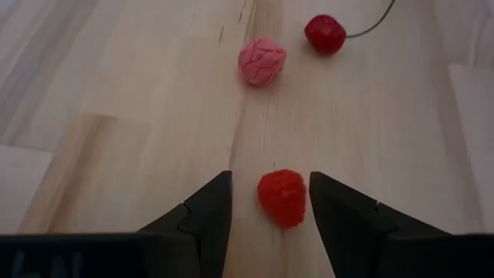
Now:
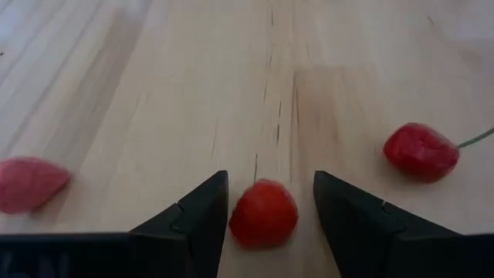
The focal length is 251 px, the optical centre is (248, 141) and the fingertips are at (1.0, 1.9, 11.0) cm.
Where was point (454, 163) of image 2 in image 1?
[343, 39]
